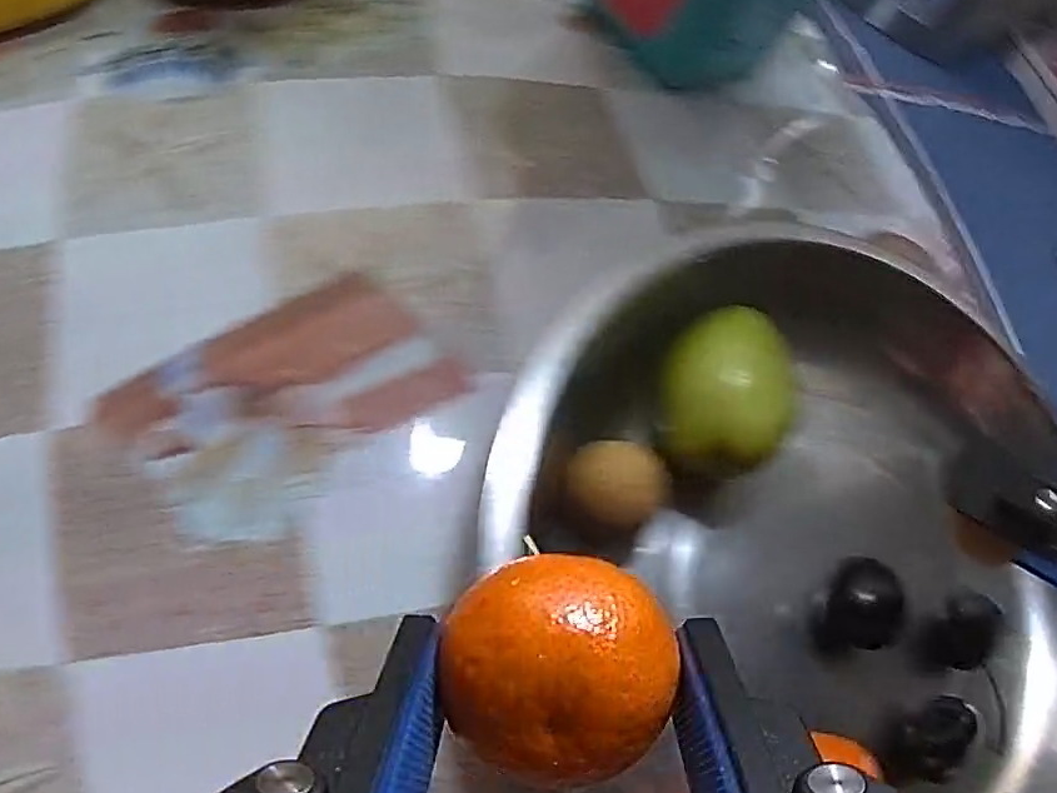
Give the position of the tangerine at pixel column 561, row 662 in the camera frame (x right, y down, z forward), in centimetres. 0.2, 3.0, 9.8
